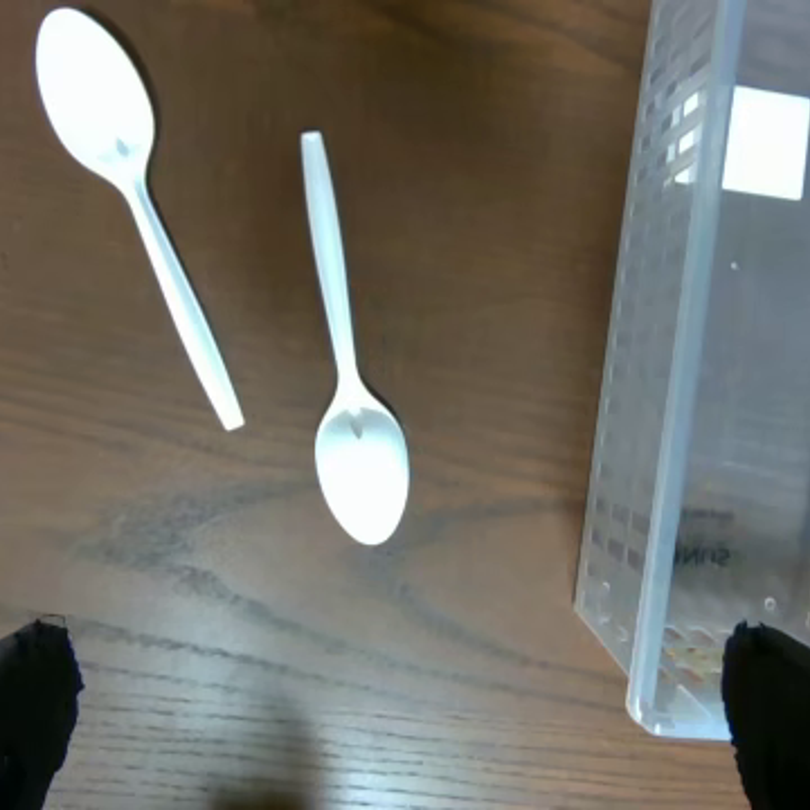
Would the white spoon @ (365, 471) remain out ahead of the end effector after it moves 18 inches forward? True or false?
False.
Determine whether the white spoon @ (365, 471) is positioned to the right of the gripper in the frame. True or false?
False.
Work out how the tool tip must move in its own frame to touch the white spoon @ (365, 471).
0.4 inches left, then 3.3 inches down, then 7.4 inches forward.
